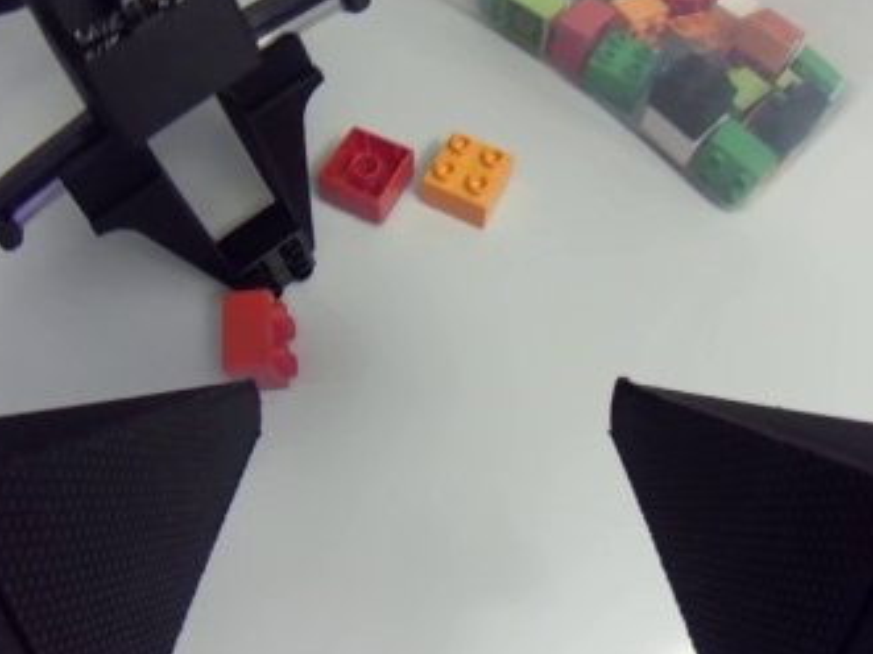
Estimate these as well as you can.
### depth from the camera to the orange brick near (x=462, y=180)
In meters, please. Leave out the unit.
0.261

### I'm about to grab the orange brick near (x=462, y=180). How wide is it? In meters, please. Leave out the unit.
0.033

